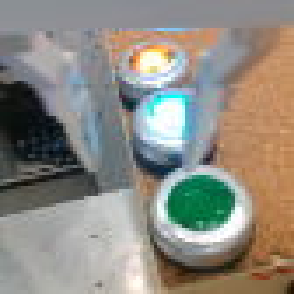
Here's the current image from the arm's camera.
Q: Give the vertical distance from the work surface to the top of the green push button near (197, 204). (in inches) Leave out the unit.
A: 1.6
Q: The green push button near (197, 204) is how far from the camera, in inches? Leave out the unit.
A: 9.0
